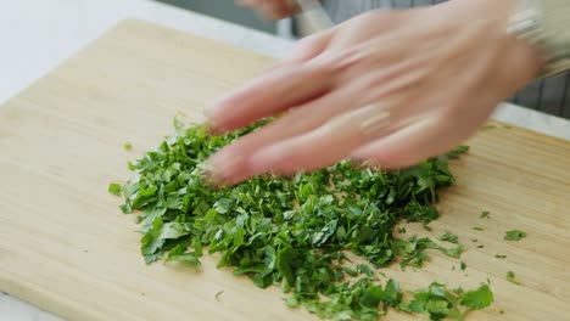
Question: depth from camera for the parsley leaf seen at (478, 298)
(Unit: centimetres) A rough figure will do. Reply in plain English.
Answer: The range from the camera to the parsley leaf seen at (478, 298) is 71 cm.

